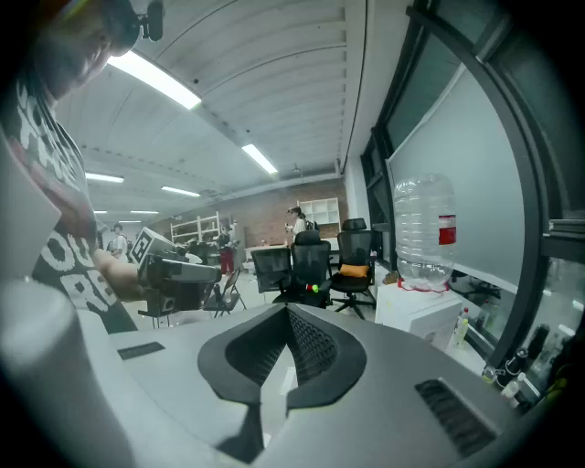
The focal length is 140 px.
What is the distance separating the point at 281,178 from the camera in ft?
12.71

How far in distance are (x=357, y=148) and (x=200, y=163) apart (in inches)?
126.19

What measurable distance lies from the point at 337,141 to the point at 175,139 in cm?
290.1

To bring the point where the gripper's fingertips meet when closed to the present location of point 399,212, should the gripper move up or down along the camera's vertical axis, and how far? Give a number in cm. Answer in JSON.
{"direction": "up", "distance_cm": 14.7}

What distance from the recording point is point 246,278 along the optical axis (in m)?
3.32

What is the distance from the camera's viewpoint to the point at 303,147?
2.56 metres

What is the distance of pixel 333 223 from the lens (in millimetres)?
3650

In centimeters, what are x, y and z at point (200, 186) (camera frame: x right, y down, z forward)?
(-251.7, -138.7, 338.3)

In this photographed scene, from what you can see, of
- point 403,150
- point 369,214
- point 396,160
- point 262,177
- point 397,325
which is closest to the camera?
point 397,325

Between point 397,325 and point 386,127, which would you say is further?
point 386,127

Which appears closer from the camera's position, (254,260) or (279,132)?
(254,260)

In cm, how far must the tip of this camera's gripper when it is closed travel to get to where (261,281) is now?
171.2

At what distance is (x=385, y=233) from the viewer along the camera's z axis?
2.27m

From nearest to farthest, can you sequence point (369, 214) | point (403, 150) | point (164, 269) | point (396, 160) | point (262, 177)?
point (164, 269) → point (403, 150) → point (396, 160) → point (369, 214) → point (262, 177)

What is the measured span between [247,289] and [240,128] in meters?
2.90

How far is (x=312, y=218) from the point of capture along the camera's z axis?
373.2 centimetres

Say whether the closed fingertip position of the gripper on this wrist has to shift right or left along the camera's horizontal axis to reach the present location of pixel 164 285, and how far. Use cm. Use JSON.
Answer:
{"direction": "left", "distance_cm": 20.1}

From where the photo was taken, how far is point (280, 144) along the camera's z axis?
7.875 ft

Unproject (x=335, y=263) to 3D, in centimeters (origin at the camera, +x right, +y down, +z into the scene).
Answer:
(118.3, 75.5, 358.0)

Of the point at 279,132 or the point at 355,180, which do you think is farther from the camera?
the point at 355,180

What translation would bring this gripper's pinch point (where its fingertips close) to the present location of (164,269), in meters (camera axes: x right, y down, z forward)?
(-0.193, 0.001, 0.067)

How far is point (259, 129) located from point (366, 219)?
2.52 metres

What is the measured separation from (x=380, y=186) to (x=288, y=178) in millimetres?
2532

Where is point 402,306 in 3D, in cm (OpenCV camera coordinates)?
(43.3, 27.5, 41.7)

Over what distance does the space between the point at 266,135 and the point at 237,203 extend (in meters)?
2.60

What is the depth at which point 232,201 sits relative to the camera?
4.25 meters

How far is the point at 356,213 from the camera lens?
268.8 cm
